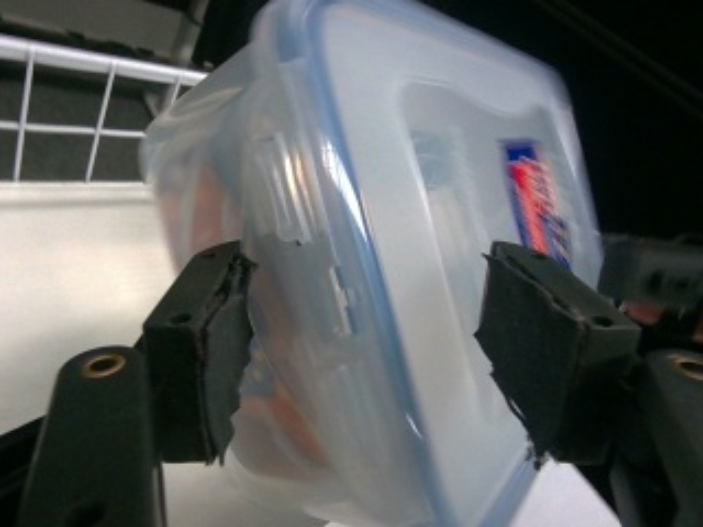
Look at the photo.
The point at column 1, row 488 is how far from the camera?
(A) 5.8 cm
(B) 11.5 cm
(A)

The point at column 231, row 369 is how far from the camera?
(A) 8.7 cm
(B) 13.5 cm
(A)

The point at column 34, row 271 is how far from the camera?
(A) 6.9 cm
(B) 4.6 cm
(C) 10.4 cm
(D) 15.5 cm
(D)

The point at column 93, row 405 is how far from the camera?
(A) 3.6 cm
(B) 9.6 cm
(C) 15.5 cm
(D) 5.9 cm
(D)

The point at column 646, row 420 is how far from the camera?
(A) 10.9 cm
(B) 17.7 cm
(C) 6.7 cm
(C)

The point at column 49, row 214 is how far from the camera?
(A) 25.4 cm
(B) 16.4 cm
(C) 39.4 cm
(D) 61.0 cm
(B)

